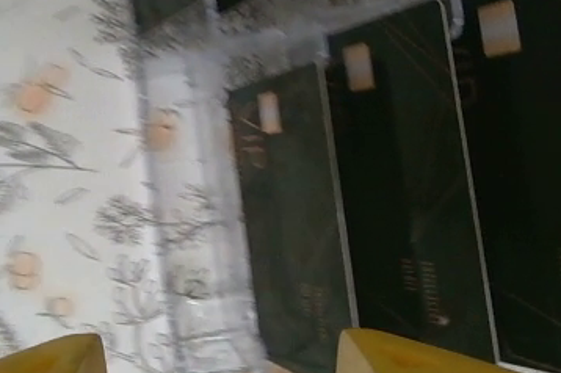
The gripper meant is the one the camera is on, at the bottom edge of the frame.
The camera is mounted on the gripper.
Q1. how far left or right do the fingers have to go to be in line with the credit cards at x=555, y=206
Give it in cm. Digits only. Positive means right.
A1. +6.7

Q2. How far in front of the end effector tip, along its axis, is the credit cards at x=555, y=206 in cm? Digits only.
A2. 3.3

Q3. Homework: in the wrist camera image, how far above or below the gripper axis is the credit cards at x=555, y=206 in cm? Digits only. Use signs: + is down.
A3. -0.6

